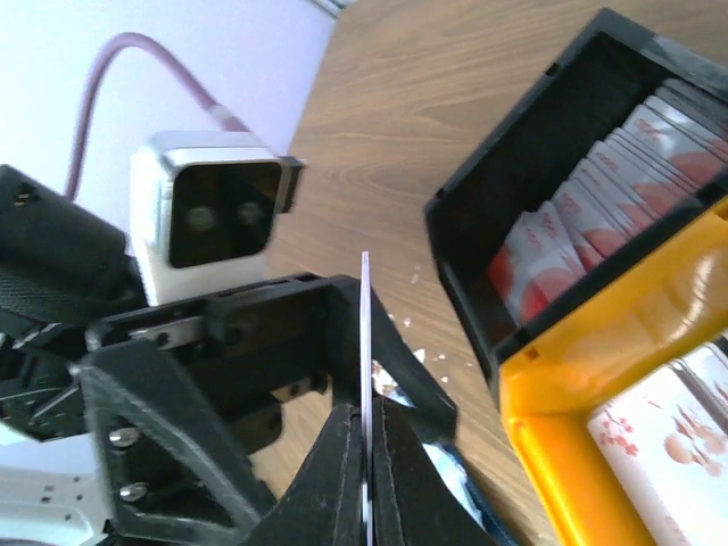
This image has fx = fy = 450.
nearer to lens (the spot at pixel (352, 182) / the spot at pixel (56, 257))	spot at pixel (56, 257)
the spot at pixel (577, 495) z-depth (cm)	20.2
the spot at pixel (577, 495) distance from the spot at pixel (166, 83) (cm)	74.9
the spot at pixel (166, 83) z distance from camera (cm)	68.8
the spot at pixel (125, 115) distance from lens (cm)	67.2
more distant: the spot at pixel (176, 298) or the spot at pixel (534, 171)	spot at pixel (534, 171)
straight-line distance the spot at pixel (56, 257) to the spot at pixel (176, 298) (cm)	6.2
